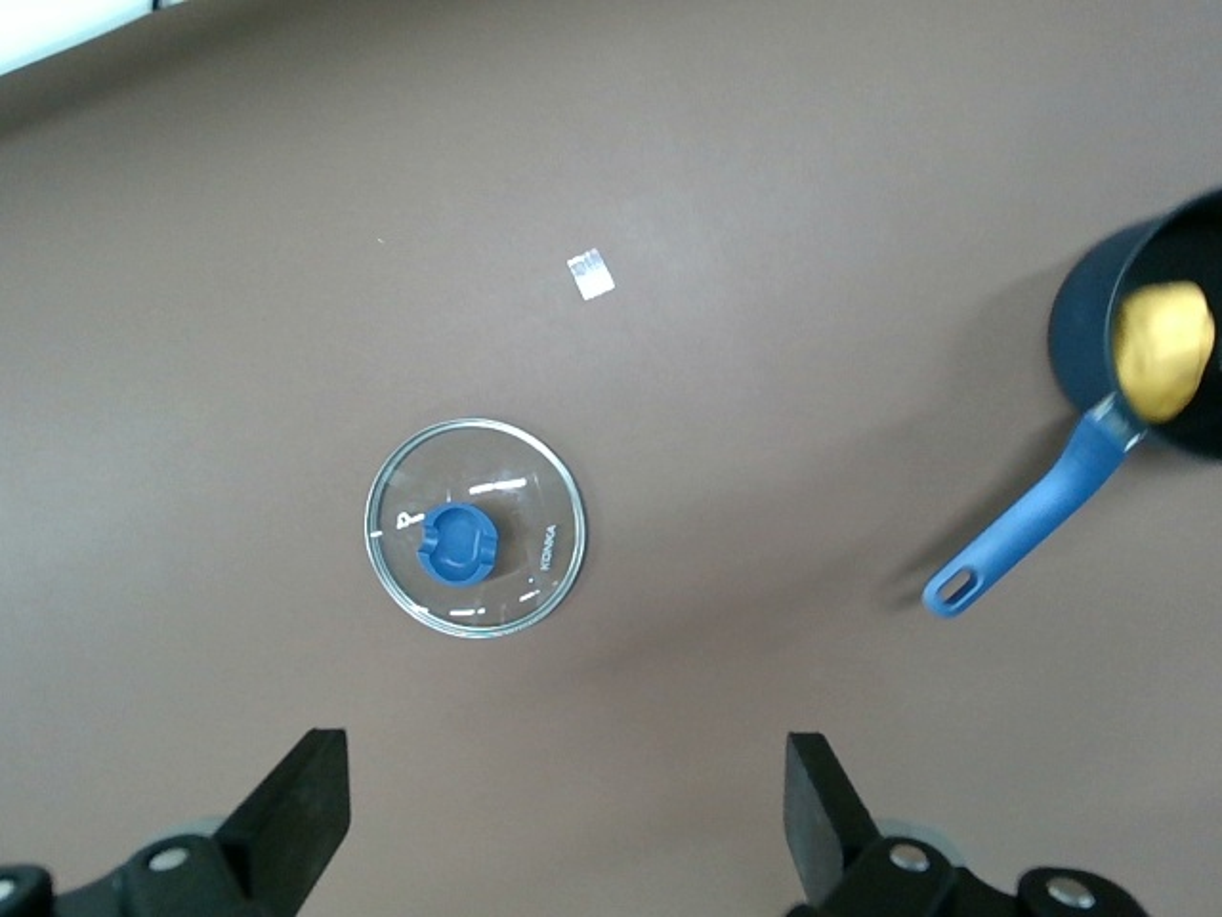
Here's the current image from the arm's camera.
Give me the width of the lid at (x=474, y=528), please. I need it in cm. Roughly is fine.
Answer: Around 17 cm
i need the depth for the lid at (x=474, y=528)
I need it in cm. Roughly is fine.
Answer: Around 52 cm
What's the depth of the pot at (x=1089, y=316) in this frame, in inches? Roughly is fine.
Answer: Around 19 in
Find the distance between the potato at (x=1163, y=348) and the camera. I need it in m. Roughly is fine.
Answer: Around 0.49 m
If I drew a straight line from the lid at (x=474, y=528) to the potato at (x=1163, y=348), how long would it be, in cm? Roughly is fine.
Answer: Around 48 cm
